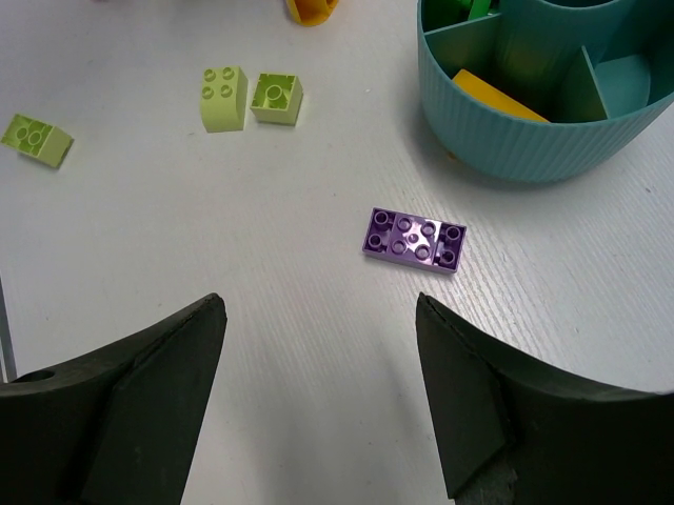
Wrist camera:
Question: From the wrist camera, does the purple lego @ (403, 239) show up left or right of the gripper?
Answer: right

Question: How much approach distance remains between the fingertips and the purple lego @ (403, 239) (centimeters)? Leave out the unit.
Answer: 10.2

